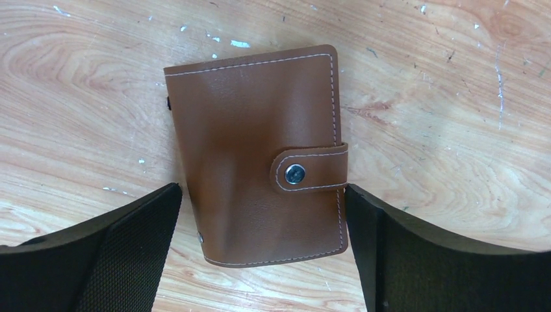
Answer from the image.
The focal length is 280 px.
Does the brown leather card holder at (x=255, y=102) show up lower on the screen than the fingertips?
No
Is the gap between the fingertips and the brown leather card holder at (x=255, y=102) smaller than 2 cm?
No
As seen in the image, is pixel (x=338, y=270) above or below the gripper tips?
Below
